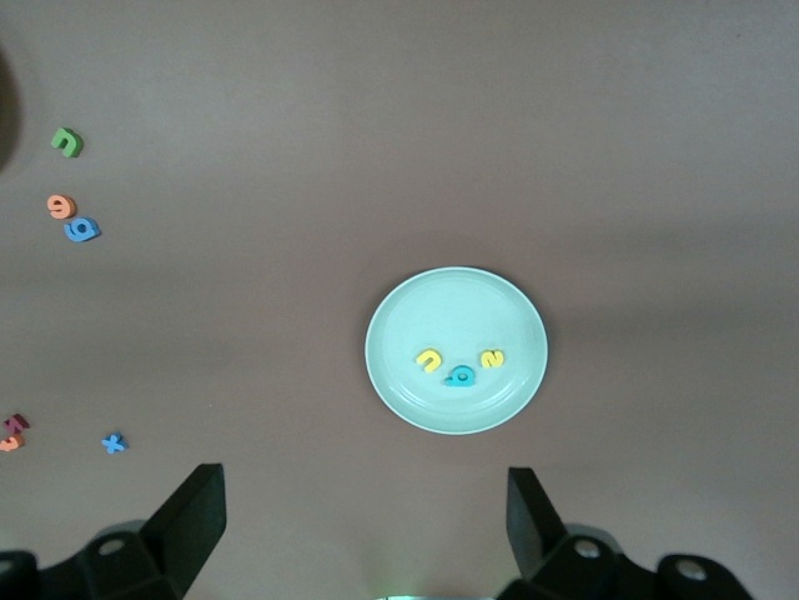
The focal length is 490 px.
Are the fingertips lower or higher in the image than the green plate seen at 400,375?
lower
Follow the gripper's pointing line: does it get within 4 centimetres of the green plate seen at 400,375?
no
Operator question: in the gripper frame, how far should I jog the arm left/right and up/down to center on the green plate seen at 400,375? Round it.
right by 1 centimetre / down by 7 centimetres
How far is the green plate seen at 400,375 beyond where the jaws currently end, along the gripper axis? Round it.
39 centimetres
